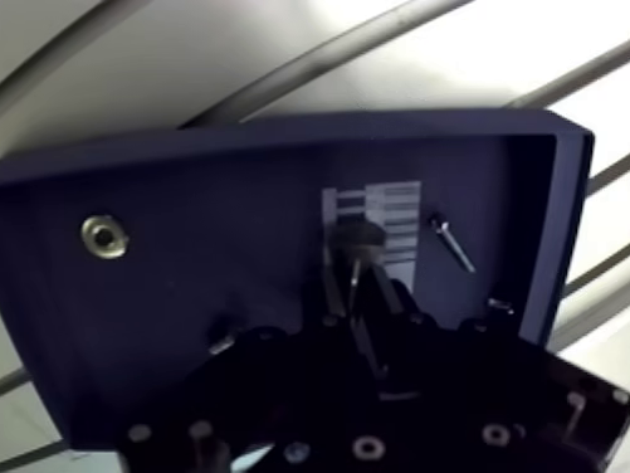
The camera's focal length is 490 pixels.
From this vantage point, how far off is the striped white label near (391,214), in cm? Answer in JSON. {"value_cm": 17.4}
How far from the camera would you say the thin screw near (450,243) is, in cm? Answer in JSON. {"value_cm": 17.8}
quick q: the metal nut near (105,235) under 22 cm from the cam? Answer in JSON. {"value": true}
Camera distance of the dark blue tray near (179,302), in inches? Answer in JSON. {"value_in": 7.0}
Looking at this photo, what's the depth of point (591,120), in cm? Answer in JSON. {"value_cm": 17.4}
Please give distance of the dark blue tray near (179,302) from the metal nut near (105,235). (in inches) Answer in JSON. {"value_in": 1.5}
